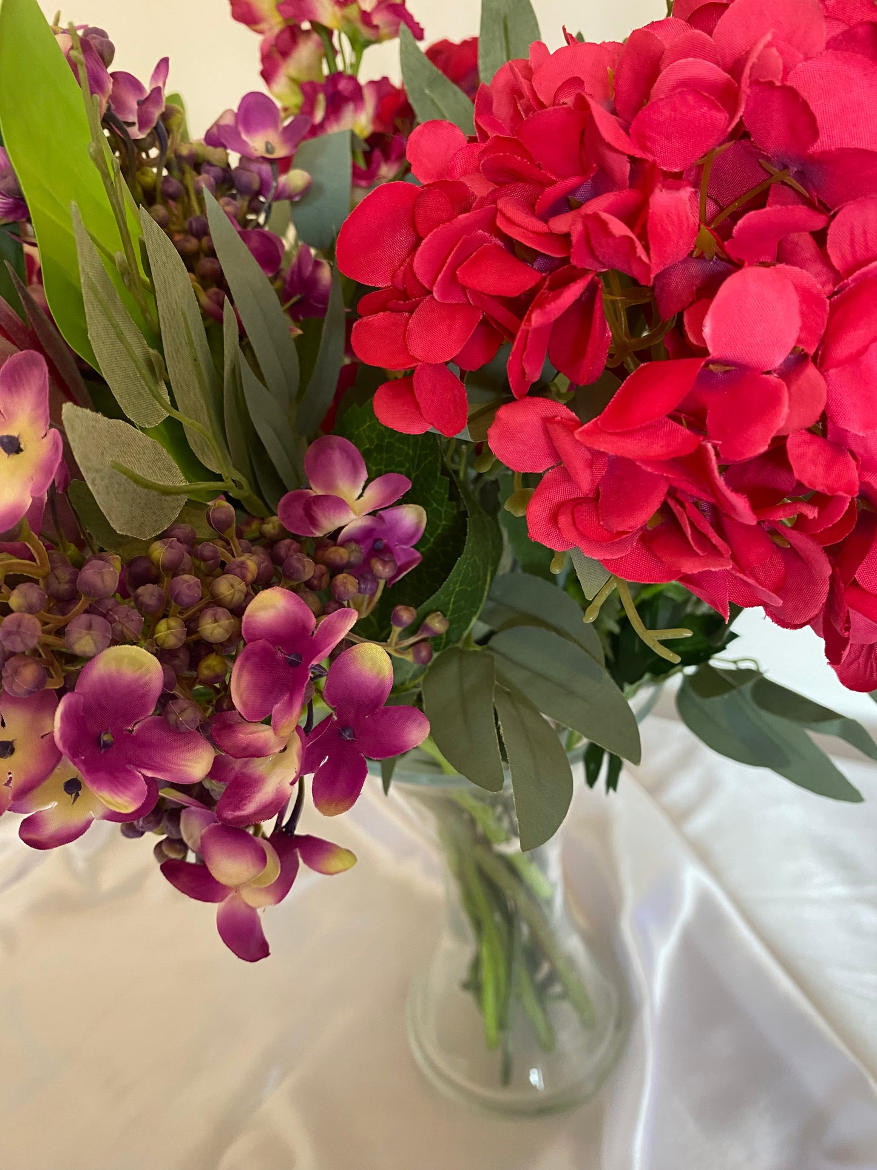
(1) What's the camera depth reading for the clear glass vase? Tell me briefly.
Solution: Around 0.610 metres.
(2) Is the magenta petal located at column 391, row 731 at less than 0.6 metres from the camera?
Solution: Yes
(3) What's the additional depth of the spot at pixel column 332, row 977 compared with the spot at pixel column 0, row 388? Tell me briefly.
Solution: Looks like 0.394 metres.
